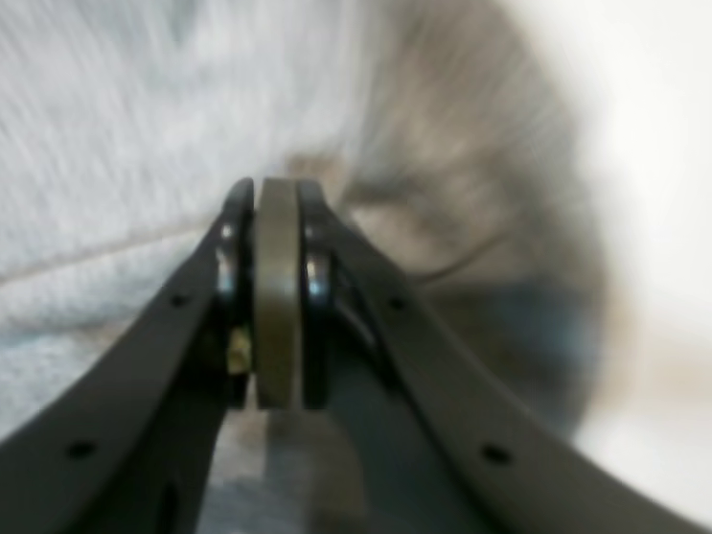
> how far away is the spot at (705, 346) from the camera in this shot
0.143 m
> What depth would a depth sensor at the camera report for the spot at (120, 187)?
0.154 m
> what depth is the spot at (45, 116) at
0.155 m
